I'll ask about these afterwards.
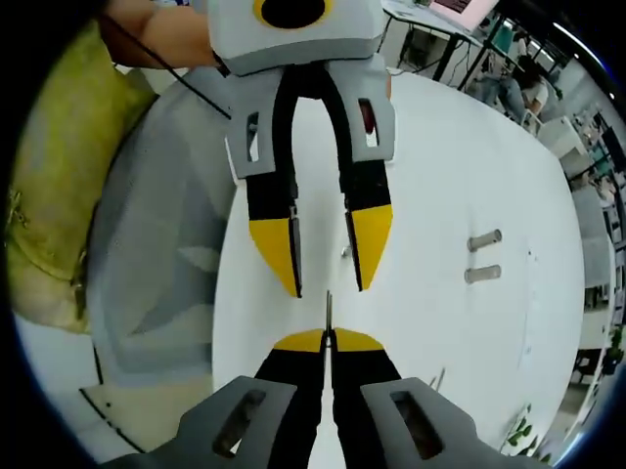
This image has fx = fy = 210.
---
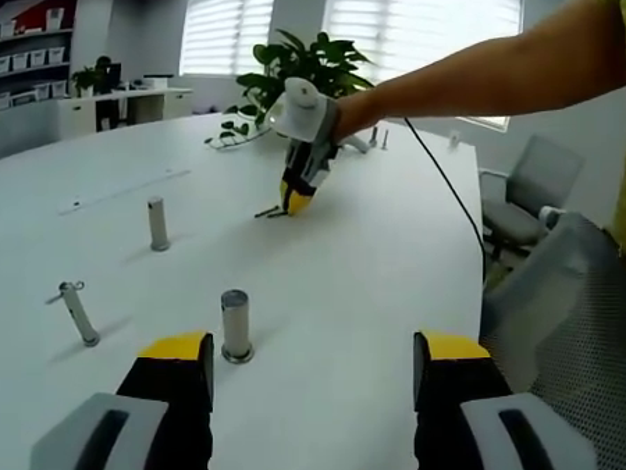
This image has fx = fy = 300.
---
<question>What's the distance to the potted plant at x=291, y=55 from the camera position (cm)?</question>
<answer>76.5 centimeters.</answer>
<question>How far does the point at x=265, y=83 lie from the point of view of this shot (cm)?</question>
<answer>71.6 centimeters.</answer>
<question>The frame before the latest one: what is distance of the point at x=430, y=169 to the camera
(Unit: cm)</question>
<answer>31.0 centimeters.</answer>
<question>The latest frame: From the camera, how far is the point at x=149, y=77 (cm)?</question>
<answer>294.6 centimeters.</answer>
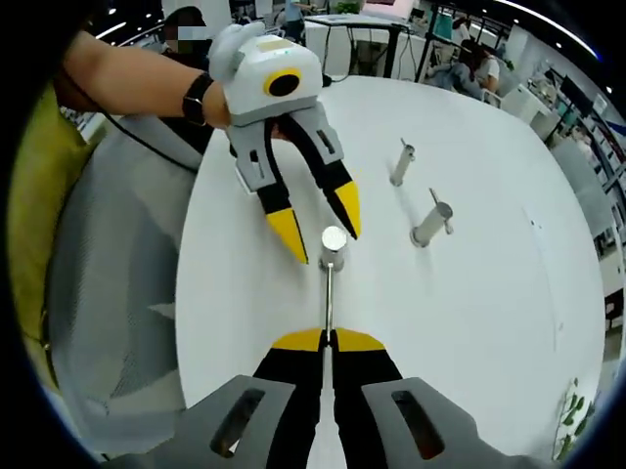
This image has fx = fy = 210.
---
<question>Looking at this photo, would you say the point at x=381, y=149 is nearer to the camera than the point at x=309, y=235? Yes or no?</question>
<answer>No.</answer>
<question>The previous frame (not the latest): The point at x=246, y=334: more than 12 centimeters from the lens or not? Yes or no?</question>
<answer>Yes.</answer>
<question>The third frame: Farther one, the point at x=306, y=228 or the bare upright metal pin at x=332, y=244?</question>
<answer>The point at x=306, y=228.</answer>
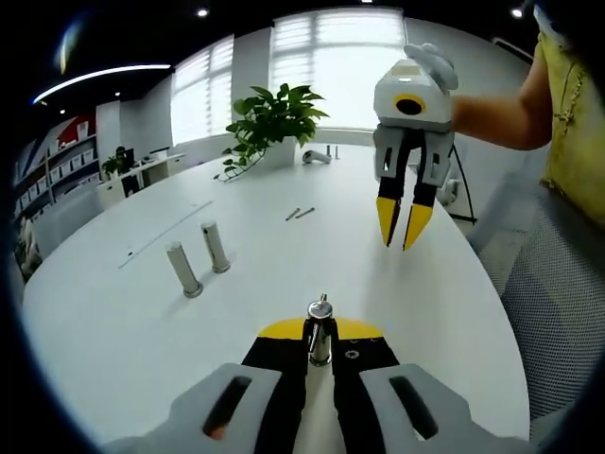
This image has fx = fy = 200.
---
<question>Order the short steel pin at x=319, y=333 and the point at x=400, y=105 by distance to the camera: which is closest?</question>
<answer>The short steel pin at x=319, y=333.</answer>
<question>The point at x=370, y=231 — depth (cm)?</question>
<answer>32.1 centimeters.</answer>
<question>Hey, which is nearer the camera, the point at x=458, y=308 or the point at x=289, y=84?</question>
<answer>The point at x=458, y=308.</answer>
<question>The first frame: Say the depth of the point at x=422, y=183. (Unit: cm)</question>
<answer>30.1 centimeters.</answer>
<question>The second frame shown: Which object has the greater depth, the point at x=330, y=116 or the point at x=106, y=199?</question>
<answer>The point at x=106, y=199.</answer>
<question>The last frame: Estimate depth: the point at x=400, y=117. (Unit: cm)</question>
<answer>15.6 centimeters.</answer>
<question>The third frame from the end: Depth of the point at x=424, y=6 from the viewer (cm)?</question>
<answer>169.6 centimeters.</answer>
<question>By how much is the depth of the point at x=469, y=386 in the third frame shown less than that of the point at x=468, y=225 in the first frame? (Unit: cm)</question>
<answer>13.8 centimeters.</answer>
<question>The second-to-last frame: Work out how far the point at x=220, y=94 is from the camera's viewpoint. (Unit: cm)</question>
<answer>13.9 centimeters.</answer>
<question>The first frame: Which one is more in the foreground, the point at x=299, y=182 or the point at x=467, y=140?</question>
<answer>The point at x=299, y=182.</answer>
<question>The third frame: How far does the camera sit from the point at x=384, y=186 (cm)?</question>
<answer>26.1 centimeters.</answer>
